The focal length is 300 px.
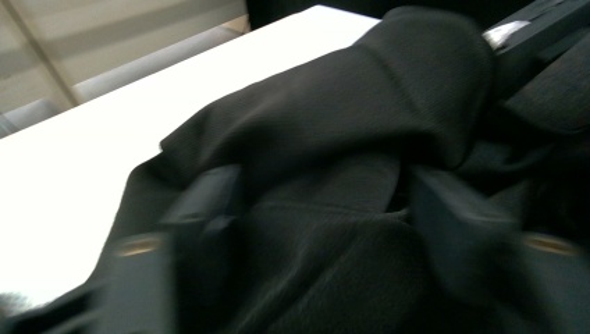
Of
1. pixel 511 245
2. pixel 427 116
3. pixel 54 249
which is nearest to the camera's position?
pixel 511 245

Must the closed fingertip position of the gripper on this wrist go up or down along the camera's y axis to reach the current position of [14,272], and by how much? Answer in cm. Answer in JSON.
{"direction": "down", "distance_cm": 5.7}

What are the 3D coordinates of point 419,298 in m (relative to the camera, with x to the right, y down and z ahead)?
(0.033, 0.035, 0.080)

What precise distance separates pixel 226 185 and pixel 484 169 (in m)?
0.086

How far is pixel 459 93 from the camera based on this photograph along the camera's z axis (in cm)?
9.6

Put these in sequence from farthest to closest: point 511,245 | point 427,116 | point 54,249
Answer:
point 54,249, point 427,116, point 511,245

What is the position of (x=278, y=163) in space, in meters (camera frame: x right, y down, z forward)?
(-0.005, -0.001, 0.099)

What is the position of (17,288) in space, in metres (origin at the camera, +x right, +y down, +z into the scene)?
(-0.166, 0.072, 0.179)

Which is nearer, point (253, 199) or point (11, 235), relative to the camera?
point (253, 199)

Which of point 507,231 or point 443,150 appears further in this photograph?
point 443,150

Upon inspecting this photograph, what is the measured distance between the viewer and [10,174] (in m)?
0.237

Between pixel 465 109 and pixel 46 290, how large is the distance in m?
0.238

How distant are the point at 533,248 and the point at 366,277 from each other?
0.123ft

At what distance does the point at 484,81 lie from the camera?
0.101m

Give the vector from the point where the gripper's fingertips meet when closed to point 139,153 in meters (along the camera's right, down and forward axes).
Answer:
(-0.143, -0.019, 0.144)

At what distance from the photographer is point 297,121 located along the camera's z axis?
0.096 m

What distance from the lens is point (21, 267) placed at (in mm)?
188

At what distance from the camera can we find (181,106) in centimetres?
30.3

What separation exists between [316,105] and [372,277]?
0.055 metres

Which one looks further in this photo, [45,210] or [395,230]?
[45,210]

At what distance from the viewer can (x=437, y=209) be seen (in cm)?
8.2

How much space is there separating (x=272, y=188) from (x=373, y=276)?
43 mm

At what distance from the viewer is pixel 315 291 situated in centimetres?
7.8

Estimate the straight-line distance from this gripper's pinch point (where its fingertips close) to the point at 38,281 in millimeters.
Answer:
190

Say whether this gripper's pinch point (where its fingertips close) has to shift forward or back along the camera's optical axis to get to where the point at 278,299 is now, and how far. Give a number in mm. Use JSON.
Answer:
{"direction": "back", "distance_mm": 35}

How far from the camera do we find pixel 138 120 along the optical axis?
290 millimetres

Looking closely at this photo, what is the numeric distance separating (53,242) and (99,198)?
4.0cm
